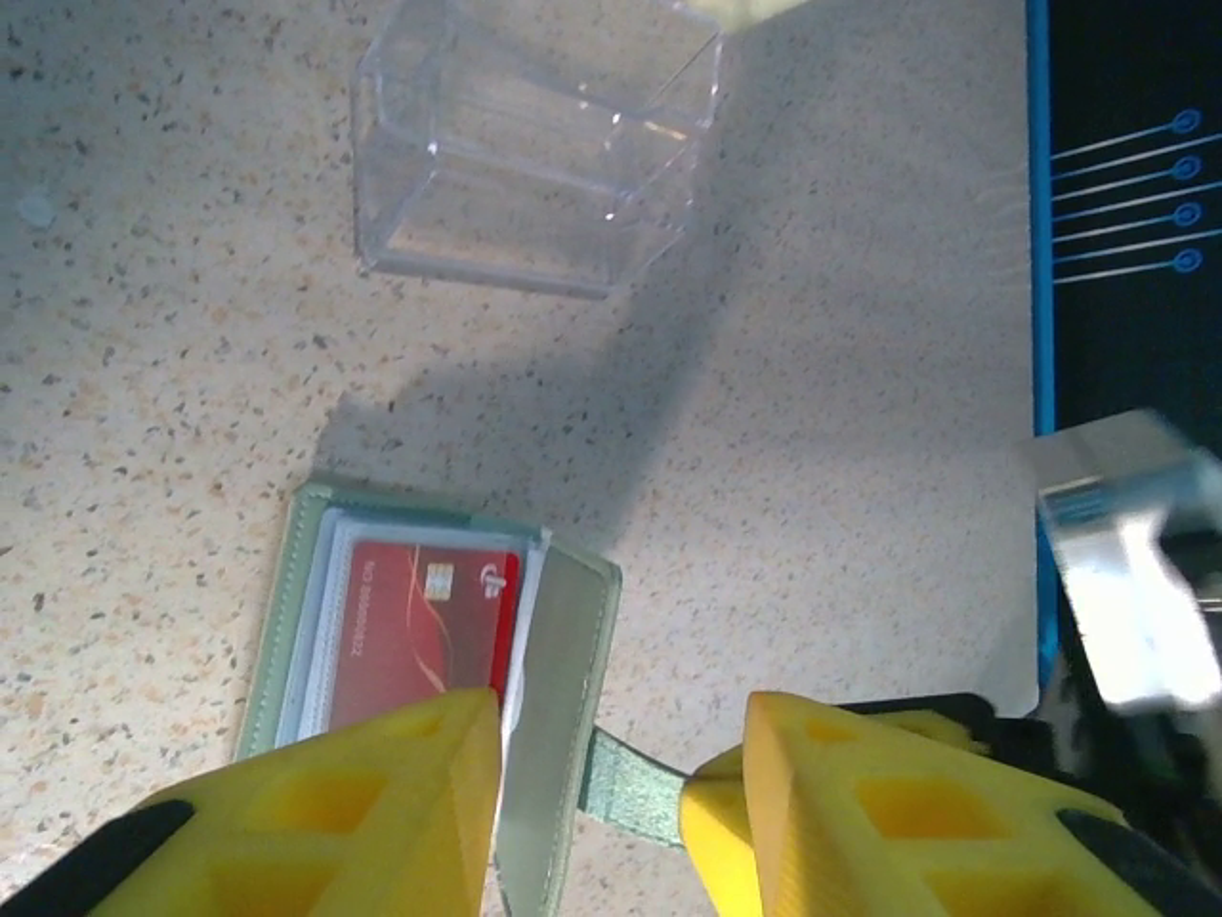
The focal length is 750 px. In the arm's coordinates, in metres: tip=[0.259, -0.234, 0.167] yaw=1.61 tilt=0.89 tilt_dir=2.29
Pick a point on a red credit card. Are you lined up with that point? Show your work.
Red credit card: pixel (430, 612)
Where the gripper would land if it went straight down: (239, 595)
Gap right in the image ≈ 0.052 m
Gap up in the image ≈ -0.008 m
Image right, in the arm's axes = (cos(yaw), sin(yaw)) = (cos(1.61), sin(1.61)) = (-0.039, 0.999)
Image up, in the arm's axes = (-sin(yaw), cos(yaw)) = (-0.999, -0.039)
Move = gap right * image right + gap up * image up = 0.052 * (-0.039, 0.999) + (-0.008) * (-0.999, -0.039) = (0.006, 0.052) m
New position = tip + move = (0.259, -0.234) + (0.006, 0.052) = (0.265, -0.182) m
Length of the move = sqrt(0.006^2 + 0.052^2) = 0.052 m
Lined up (within 0.02 m)? 0.052 >= 0.02, so no
